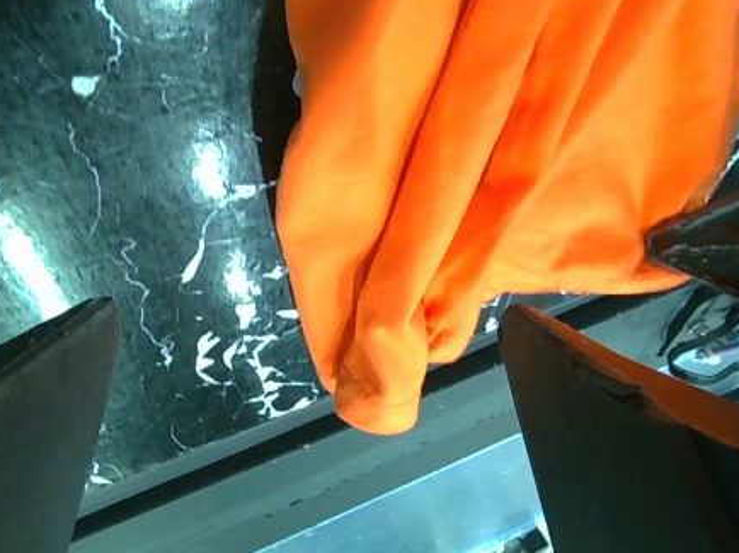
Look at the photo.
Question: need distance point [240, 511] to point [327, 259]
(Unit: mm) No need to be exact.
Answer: 223 mm

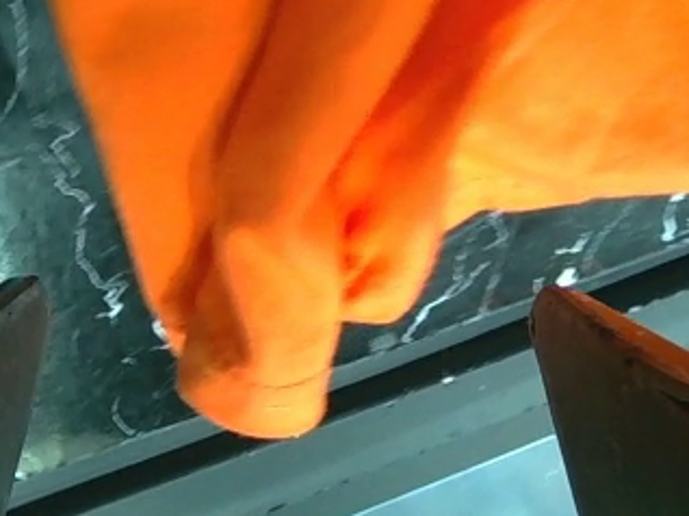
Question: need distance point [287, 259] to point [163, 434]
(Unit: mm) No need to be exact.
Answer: 142 mm

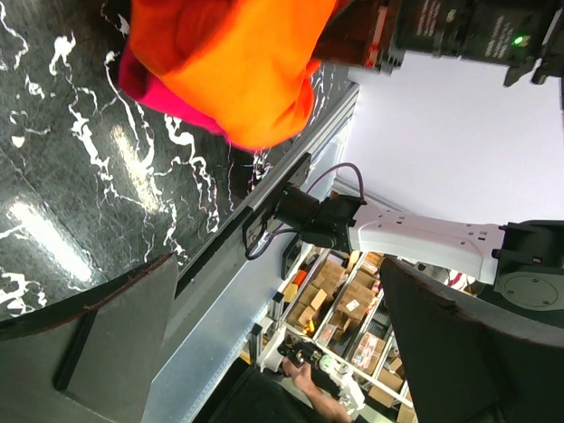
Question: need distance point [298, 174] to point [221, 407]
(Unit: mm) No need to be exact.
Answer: 755 mm

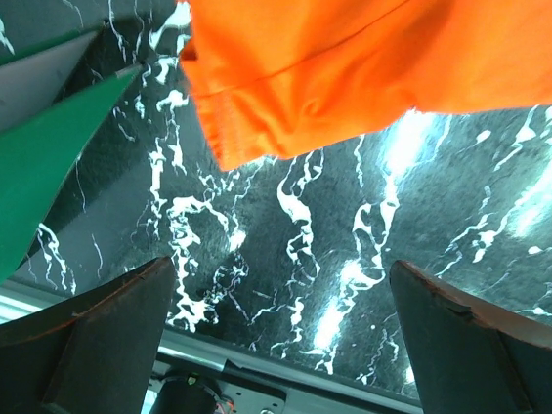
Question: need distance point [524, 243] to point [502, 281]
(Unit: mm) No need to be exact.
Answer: 35 mm

